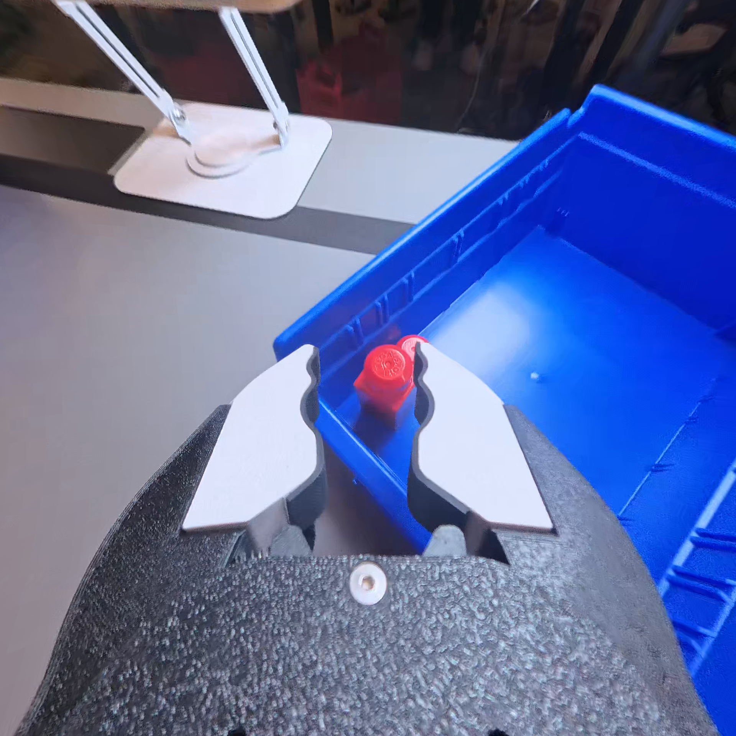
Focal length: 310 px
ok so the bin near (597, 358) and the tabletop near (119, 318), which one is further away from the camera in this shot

the tabletop

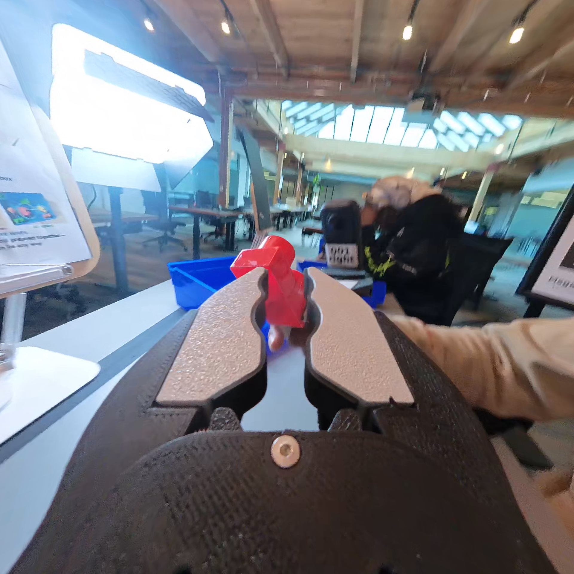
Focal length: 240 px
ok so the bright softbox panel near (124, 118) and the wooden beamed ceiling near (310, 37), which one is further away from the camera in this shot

the wooden beamed ceiling

